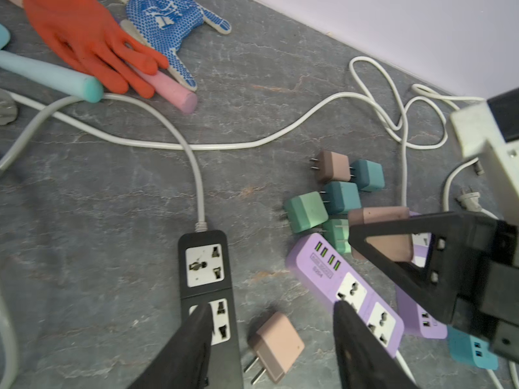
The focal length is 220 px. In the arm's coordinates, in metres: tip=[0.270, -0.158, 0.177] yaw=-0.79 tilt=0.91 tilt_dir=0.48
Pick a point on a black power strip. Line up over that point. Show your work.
Black power strip: at (206, 266)
Going straight down, the gripper lands at: (212, 299)
Gap right in the picture ≈ -0.013 m
Gap up in the picture ≈ 0.030 m
Picture right, in the arm's axes = (cos(yaw), sin(yaw)) = (cos(-0.79), sin(-0.79)) = (0.704, -0.710)
Picture up, in the arm's axes = (-sin(yaw), cos(yaw)) = (0.710, 0.704)
Move = gap right · picture right + gap up · picture up = -0.013 · (0.704, -0.710) + 0.030 · (0.710, 0.704) = (0.012, 0.030) m
Target = tip + move = (0.270, -0.158) + (0.012, 0.030) = (0.282, -0.128) m
Length of the move = √(0.012² + 0.030²) = 0.032 m
Already lined up (within 0.02 m)? 0.032 ≥ 0.02, so no
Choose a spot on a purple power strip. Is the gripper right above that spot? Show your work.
Purple power strip: at (344, 279)
Going straight down, the gripper lands at: (212, 299)
Gap right in the picture ≈ 0.150 m
Gap up in the picture ≈ 0.018 m
Picture right, in the arm's axes = (cos(yaw), sin(yaw)) = (cos(-0.79), sin(-0.79)) = (0.704, -0.710)
Picture up, in the arm's axes = (-sin(yaw), cos(yaw)) = (0.710, 0.704)
Move = gap right · picture right + gap up · picture up = 0.150 · (0.704, -0.710) + 0.018 · (0.710, 0.704) = (0.118, -0.094) m
Target = tip + move = (0.270, -0.158) + (0.118, -0.094) = (0.388, -0.252) m
Length of the move = √(0.118² + (-0.094)²) = 0.151 m
Lined up (within 0.02 m)? 0.151 ≥ 0.02, so no
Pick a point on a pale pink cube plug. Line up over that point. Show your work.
Pale pink cube plug: at (275, 347)
Going straight down, the gripper lands at: (212, 299)
Gap right in the picture ≈ 0.062 m
Gap up in the picture ≈ -0.041 m
Picture right, in the arm's axes = (cos(yaw), sin(yaw)) = (cos(-0.79), sin(-0.79)) = (0.704, -0.710)
Picture up, in the arm's axes = (-sin(yaw), cos(yaw)) = (0.710, 0.704)
Move = gap right · picture right + gap up · picture up = 0.062 · (0.704, -0.710) + (-0.041) · (0.710, 0.704) = (0.015, -0.073) m
Target = tip + move = (0.270, -0.158) + (0.015, -0.073) = (0.285, -0.231) m
Length of the move = √(0.015² + (-0.073)²) = 0.075 m
Already lined up (within 0.02 m)? 0.075 ≥ 0.02, so no
